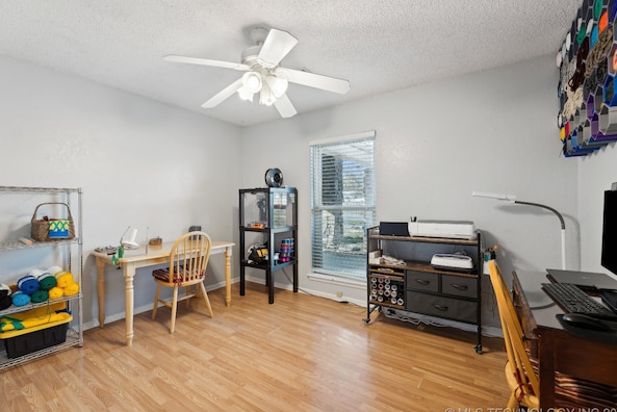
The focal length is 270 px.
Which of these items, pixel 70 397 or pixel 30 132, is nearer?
pixel 70 397

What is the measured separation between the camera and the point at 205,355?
7.01 ft

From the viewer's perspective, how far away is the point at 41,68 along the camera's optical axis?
7.51ft

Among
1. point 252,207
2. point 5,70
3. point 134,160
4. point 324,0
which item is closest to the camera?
point 324,0

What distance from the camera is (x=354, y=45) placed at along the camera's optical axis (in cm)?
207

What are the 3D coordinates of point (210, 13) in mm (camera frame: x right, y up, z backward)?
(-622, 1223, -1678)

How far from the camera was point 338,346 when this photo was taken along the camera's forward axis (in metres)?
2.29

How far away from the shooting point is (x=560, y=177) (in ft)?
7.38

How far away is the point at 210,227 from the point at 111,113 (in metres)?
1.75

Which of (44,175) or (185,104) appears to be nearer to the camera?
(44,175)

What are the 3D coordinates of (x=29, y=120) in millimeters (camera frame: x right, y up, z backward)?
(-2397, 738, -2234)

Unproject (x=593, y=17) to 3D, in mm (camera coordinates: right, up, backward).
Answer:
(1439, 956, -1400)

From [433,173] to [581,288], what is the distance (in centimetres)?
156

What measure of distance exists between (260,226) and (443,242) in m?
2.07

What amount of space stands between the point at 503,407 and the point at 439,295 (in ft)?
2.81

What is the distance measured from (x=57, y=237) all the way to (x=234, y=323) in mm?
1703

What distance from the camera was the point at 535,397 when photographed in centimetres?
110

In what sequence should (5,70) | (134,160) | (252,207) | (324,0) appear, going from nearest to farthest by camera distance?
(324,0) → (5,70) → (134,160) → (252,207)

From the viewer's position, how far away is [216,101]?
7.25 ft

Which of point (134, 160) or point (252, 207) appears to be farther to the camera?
point (252, 207)

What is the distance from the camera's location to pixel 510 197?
214cm

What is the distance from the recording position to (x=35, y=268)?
2.26 m

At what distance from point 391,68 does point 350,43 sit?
600 millimetres
